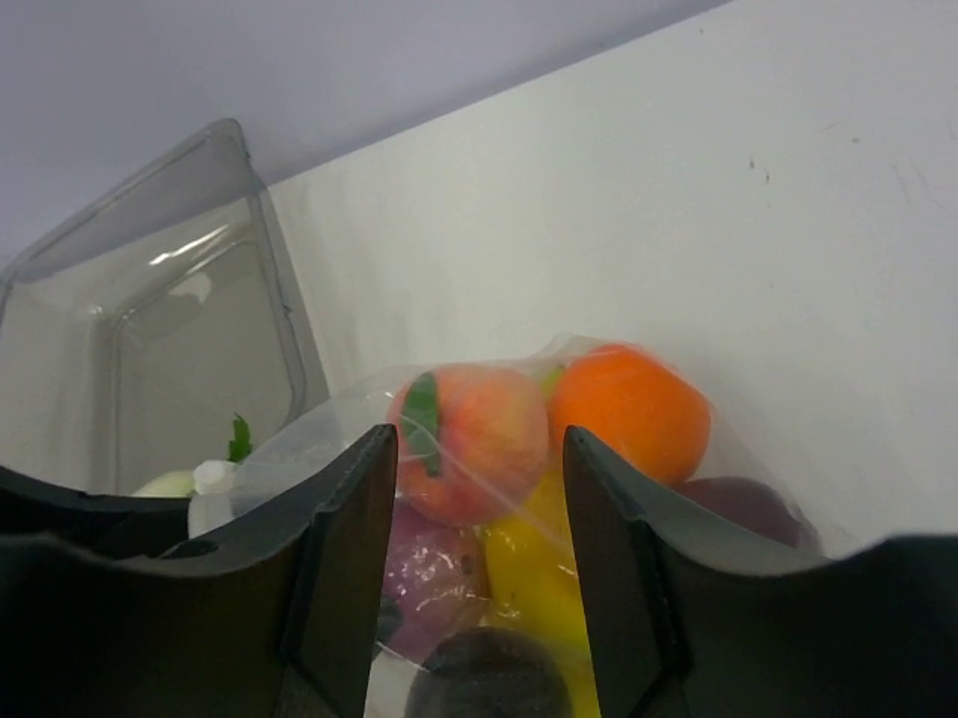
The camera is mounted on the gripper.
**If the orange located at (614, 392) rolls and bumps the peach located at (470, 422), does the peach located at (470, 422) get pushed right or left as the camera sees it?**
left

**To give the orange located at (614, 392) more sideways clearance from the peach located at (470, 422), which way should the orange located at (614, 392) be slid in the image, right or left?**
right

